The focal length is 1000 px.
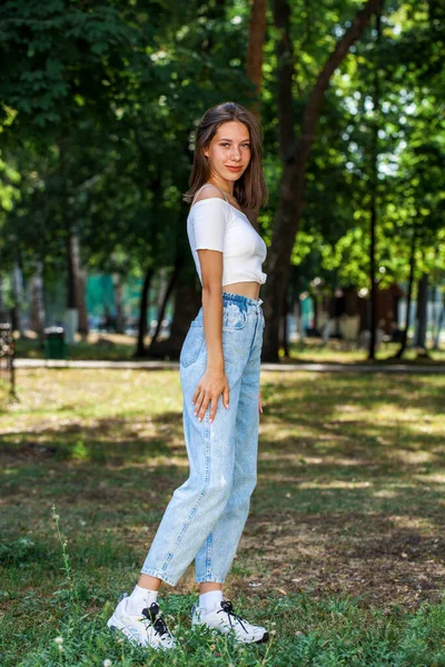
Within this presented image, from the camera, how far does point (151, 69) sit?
33.9ft

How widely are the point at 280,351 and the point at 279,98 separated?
1204 centimetres

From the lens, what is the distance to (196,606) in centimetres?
398

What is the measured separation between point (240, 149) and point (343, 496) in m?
4.43

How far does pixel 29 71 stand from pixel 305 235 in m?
22.6

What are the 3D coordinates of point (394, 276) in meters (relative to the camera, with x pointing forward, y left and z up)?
(46.31, -7.99, 2.66)

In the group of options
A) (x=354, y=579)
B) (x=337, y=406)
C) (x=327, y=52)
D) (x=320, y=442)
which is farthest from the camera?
(x=327, y=52)

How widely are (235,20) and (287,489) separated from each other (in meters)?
14.6

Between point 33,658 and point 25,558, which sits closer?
point 33,658

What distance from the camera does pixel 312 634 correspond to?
3.59 m

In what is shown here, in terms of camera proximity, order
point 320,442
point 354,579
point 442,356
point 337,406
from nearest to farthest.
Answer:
point 354,579 < point 320,442 < point 337,406 < point 442,356

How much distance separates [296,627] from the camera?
13.2 ft

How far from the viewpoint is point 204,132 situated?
396cm

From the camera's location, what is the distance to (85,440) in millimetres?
11555

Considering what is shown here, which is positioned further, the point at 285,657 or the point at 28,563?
the point at 28,563

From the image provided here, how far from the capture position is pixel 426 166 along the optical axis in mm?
23812

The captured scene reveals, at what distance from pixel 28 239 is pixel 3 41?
23.3 meters

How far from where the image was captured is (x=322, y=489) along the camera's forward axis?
27.0ft

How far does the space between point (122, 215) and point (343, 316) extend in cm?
3485

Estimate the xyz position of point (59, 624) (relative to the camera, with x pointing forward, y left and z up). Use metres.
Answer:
(4.04, 0.66, -1.18)

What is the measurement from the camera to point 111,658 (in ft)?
11.3

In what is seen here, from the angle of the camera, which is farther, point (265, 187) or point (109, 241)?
point (109, 241)

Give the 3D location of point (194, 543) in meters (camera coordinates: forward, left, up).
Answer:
(3.75, 0.11, -0.79)
